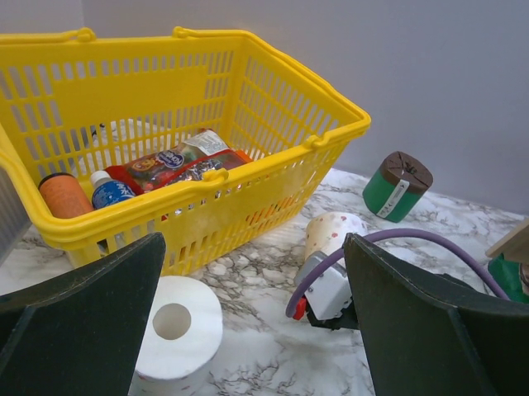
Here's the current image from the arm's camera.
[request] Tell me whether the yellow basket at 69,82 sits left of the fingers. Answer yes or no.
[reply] Yes.
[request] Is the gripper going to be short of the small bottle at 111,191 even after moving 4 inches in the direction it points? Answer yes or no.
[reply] Yes.
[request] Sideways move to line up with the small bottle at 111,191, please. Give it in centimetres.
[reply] About 22.9 centimetres left, I think.
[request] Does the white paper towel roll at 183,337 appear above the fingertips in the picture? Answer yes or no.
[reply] No.
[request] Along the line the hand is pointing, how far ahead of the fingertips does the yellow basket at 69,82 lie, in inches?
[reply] The yellow basket at 69,82 is 13.2 inches ahead.
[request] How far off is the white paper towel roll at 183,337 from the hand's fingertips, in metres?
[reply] 0.217 metres from the fingertips.
